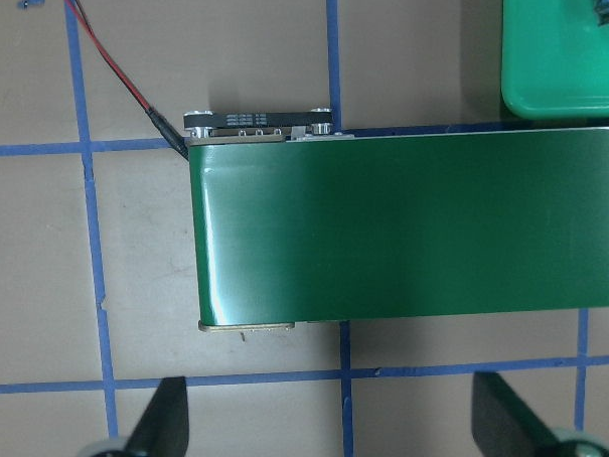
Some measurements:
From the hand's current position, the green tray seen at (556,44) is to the right.
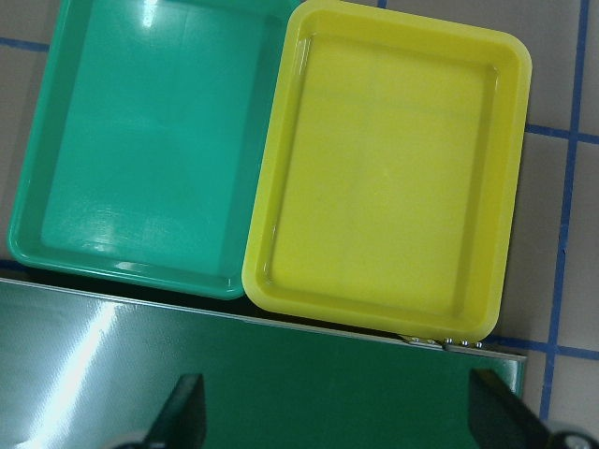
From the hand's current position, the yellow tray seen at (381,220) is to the right.
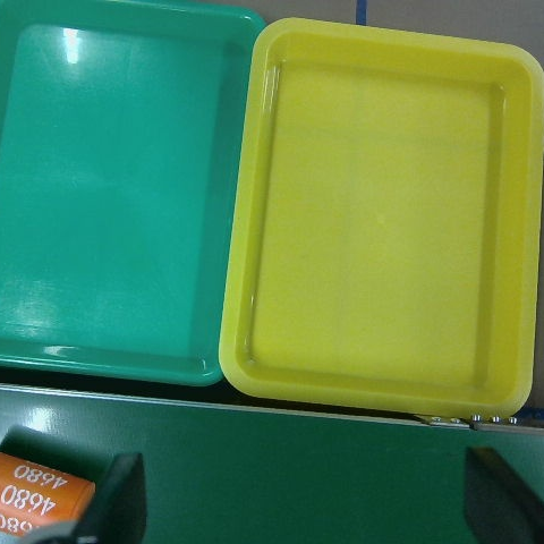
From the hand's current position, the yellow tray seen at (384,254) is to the right.
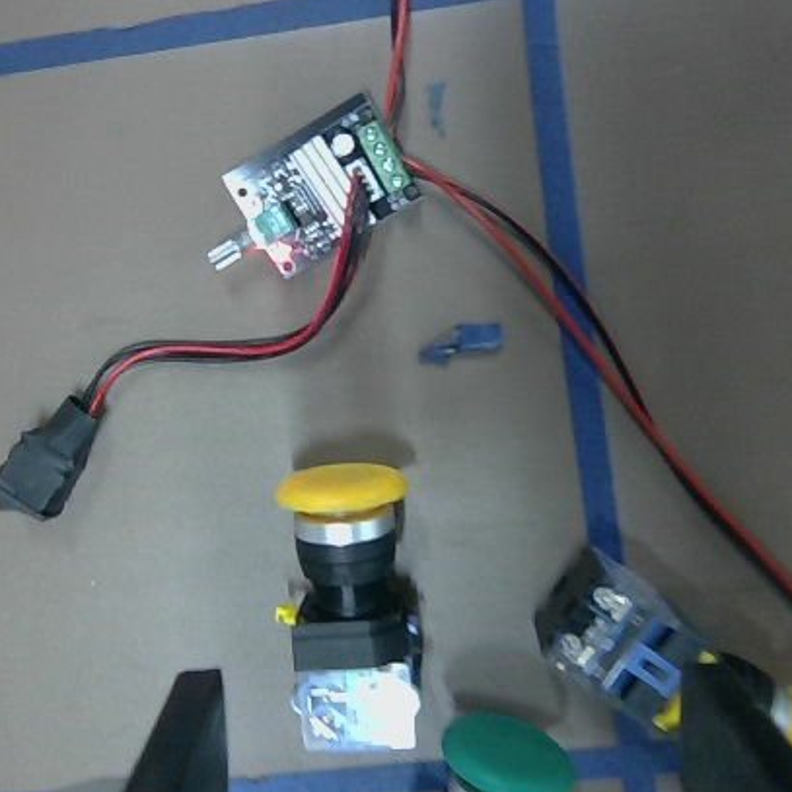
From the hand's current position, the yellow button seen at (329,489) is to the left.
